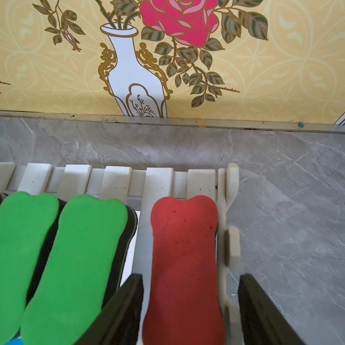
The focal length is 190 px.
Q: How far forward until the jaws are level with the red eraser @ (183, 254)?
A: 0.006 m
